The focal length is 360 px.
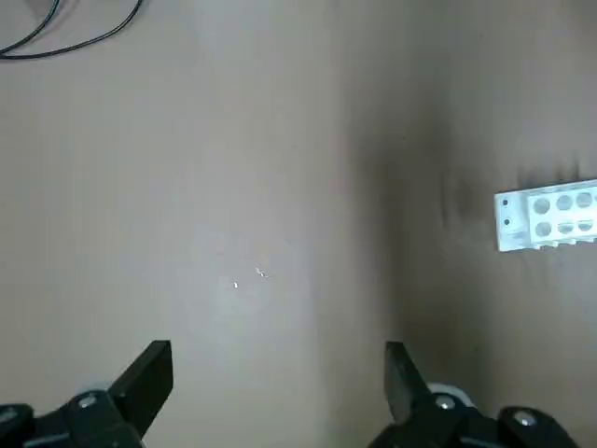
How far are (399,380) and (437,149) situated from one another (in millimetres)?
559

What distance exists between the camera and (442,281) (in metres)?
0.632

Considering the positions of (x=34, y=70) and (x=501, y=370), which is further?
(x=501, y=370)

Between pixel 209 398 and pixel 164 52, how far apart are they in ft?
1.988

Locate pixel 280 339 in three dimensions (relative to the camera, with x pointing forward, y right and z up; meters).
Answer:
(0.646, -0.035, -0.196)

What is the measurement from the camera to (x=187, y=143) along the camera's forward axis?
23.81 inches

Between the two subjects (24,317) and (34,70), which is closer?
(34,70)

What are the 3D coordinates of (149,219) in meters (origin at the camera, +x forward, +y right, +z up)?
(0.621, -0.259, 0.016)

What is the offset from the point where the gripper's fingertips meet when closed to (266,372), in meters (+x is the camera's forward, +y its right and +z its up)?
(0.498, -0.053, -0.210)

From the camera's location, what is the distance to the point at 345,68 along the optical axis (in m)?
0.589

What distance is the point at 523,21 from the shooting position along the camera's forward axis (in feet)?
1.901

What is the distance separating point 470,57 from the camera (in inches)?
23.07

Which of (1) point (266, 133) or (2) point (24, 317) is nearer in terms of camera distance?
(1) point (266, 133)

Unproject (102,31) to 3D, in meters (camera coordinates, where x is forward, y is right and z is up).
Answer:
(0.584, -0.322, 0.322)

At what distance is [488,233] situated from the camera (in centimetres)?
62.1

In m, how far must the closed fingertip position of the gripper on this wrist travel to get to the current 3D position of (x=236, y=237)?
0.480

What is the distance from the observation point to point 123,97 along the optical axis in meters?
0.597

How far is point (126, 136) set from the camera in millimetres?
604

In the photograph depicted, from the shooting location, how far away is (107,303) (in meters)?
0.639

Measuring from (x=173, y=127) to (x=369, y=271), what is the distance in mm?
413

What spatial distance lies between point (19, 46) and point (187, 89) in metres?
0.282

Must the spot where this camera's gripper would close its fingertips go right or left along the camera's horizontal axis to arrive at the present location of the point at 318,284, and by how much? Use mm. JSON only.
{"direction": "right", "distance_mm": 40}

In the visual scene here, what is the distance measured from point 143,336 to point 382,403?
0.452m

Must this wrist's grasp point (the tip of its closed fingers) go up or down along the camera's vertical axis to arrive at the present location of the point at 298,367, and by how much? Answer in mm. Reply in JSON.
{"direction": "down", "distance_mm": 199}

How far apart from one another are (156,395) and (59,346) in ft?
2.186
